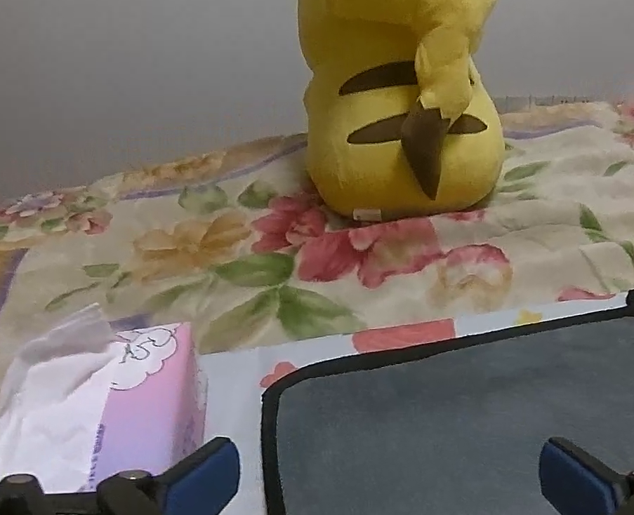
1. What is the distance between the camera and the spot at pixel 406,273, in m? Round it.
0.50 m
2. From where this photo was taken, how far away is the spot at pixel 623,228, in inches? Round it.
20 in
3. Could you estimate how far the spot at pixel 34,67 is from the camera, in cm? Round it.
137 cm
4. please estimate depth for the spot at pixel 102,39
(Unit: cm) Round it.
137 cm
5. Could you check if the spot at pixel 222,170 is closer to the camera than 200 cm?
Yes
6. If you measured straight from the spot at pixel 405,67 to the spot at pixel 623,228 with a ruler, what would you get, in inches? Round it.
12 in
